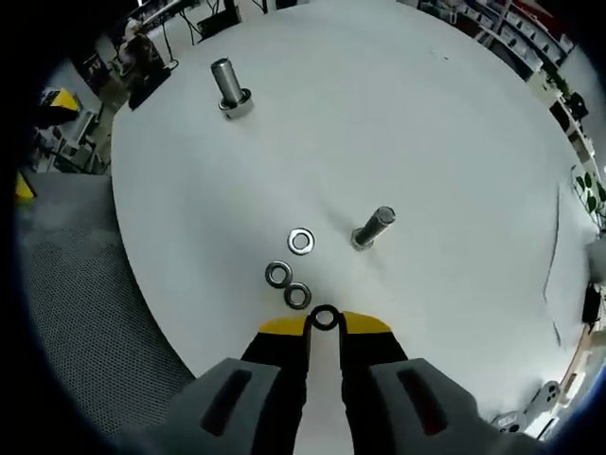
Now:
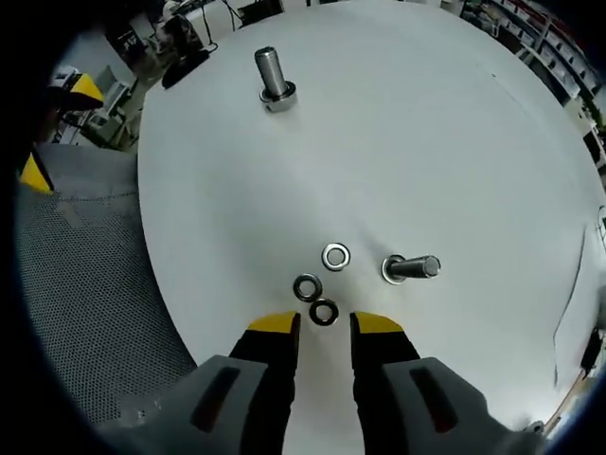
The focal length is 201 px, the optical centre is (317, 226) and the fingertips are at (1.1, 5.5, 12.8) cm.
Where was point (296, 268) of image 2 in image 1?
[265, 257]
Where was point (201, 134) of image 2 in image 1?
[168, 147]
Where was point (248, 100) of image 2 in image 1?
[208, 111]
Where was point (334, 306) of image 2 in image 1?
[306, 289]
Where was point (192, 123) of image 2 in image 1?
[160, 139]
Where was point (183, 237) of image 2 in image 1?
[160, 244]
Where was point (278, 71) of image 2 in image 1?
[234, 80]
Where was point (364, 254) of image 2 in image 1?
[328, 230]
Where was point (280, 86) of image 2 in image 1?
[237, 94]
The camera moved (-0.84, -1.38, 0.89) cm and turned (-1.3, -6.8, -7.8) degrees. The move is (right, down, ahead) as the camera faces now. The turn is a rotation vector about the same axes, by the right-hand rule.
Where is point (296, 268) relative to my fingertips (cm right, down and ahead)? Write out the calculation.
Same point in image 1: (265, 257)
Lens distortion: small
With the camera's turn undone = (265, 257) rotated by (1.3, 6.8, 7.8) degrees = (287, 246)
Disparity in y = 246 - 268 = -22 px
Pixels from centre = 246 - 226 = 20 px
Depth = (focal length * move down - pixels from centre * move ahead) / disparity = (201 * (-1.38) - 20 * 0.89) / (-22) = (-277.38 - 17.8) / (-22) = -295.18 / (-22) = 13.4 cm
Right of the camera = (x - centre x) * depth / focal length = (296 - 317) * 13.4 / 201 = -1.4 cm
Down from the camera = (y - centre y) * depth / focal length = (268 - 226) * 13.4 / 201 = 2.8 cm
From the fingertips = (right, down, depth) - fingertips = (-1.4, 2.8, 13.4) - (1.1, 5.5, 12.8) = (-2.5, -2.7, 0.6) cm
If I closed now, would that point be between the fingertips? no
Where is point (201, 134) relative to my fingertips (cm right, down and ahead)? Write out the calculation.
Same point in image 1: (168, 147)
Lens distortion: too large to triangulate
Estimated depth ~ 17.9 cm
Right of the camera ~ -13.0 cm
Down from the camera ~ -10.3 cm
From the fingertips = (right, down, depth) - fingertips = (-13.0, -10.3, 17.9) - (1.1, 5.5, 12.8) = (-14.1, -15.8, 5.1) cm
If I closed now, would that point be between the fingertips? no
